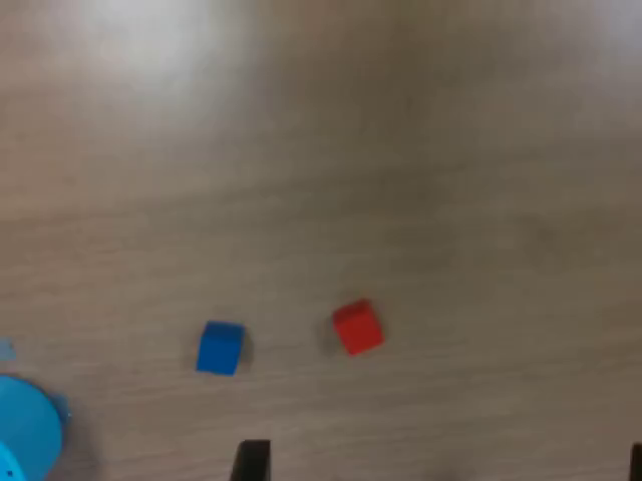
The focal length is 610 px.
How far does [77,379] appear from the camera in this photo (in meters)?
0.43

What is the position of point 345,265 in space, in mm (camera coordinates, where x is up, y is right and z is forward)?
(-15, 17, 409)

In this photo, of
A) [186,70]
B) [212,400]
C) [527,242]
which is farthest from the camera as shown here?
[212,400]

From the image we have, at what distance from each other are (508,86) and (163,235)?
24.0 centimetres

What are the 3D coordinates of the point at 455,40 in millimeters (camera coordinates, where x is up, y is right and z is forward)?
(124, 83, 379)

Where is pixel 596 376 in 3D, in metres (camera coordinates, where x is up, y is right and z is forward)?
(-0.093, 0.191, 0.428)

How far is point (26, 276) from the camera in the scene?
41.1 centimetres

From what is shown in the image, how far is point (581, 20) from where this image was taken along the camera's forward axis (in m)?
0.38

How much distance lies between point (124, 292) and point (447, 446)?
25.0cm

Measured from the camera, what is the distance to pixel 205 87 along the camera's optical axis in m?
0.38

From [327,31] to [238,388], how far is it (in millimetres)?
245

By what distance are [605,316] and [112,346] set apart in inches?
13.18

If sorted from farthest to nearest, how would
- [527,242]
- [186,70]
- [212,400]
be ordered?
1. [212,400]
2. [527,242]
3. [186,70]

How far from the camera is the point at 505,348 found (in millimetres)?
423

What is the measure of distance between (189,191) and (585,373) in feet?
0.97

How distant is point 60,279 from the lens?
0.41 m

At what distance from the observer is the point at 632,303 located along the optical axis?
1.363 feet

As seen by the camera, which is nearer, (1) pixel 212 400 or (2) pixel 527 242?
(2) pixel 527 242

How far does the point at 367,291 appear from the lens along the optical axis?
1.356 feet

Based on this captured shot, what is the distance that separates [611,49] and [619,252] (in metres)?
0.13

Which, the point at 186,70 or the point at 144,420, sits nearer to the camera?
the point at 186,70

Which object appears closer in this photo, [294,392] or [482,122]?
[482,122]

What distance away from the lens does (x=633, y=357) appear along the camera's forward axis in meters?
0.42
